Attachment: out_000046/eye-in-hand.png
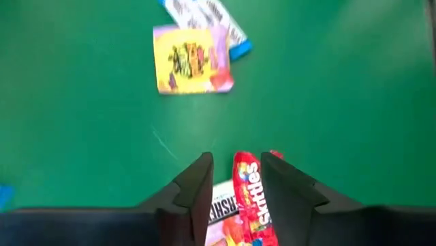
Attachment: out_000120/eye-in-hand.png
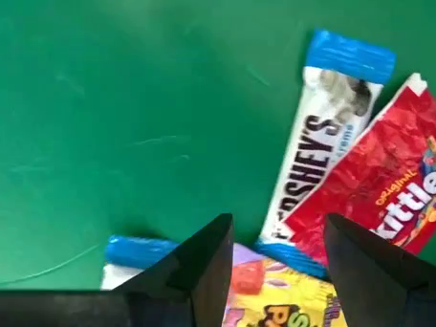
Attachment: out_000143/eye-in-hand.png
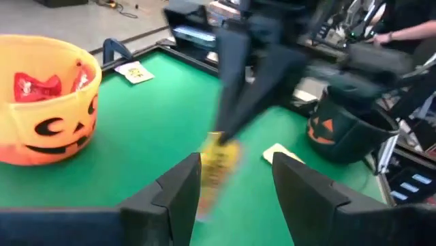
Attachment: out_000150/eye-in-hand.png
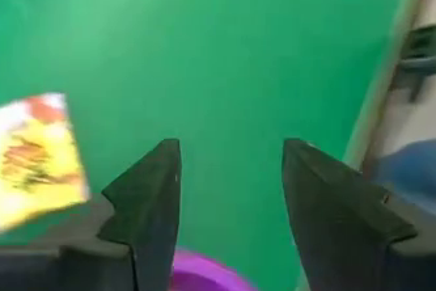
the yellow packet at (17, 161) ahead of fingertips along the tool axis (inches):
7
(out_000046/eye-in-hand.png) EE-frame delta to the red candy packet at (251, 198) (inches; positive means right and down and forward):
1, 3, 3
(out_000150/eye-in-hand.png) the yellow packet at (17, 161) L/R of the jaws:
left
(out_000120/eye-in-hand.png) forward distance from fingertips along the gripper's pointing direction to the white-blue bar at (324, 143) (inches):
1
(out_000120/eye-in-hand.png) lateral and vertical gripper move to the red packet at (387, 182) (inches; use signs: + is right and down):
2, 0
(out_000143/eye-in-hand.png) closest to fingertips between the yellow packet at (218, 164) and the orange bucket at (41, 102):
yellow packet
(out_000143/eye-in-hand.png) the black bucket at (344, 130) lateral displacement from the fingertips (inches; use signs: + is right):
10
